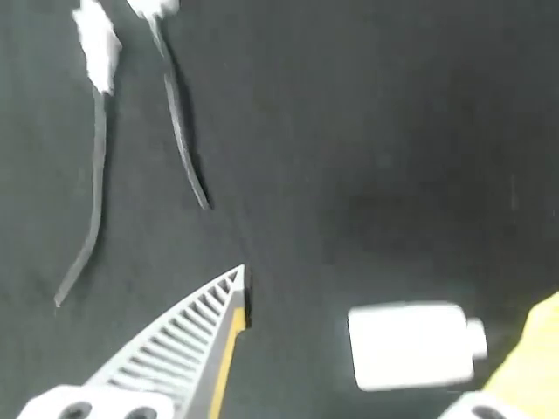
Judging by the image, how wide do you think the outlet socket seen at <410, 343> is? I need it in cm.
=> 3.8 cm.
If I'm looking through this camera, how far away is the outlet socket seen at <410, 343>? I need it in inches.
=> 7.4 in.
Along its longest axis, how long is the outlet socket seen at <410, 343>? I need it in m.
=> 0.062 m.
